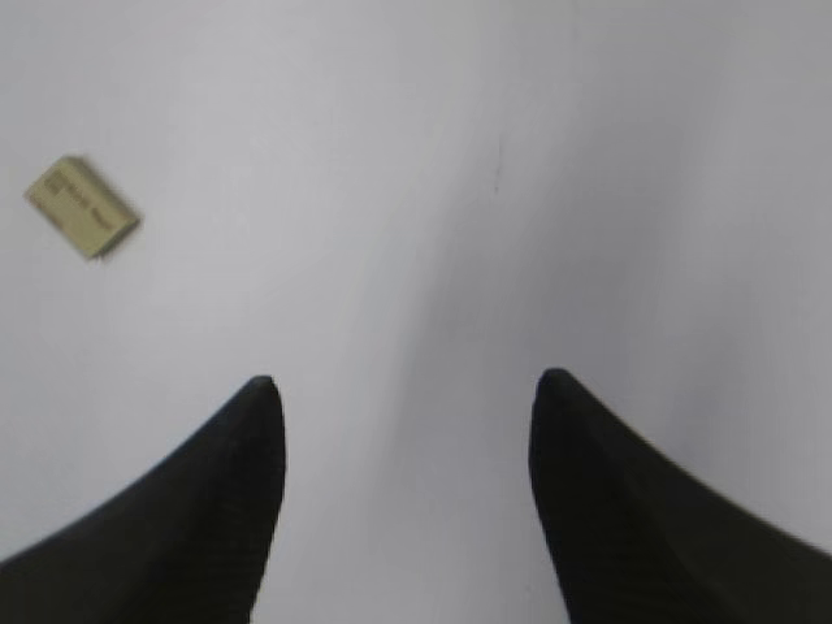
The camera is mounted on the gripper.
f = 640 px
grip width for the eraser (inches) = 0.9
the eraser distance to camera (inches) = 8.9
